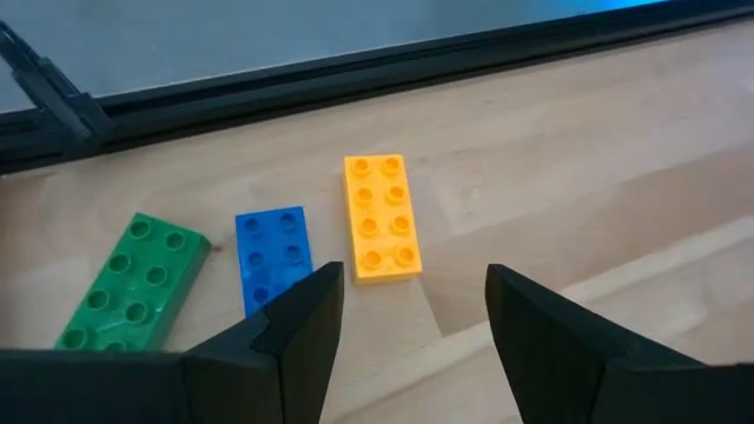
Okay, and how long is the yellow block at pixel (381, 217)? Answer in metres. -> Approximately 0.065 metres.
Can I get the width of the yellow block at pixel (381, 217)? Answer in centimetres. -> About 3.2 centimetres.
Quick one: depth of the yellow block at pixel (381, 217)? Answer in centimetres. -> Maybe 19.2 centimetres.
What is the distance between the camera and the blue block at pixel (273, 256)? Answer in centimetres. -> 17.3 centimetres or so.
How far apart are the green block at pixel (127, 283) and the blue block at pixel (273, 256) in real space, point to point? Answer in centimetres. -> Somewhere around 6.1 centimetres.
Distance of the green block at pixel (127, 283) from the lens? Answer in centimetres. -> 15.9 centimetres.
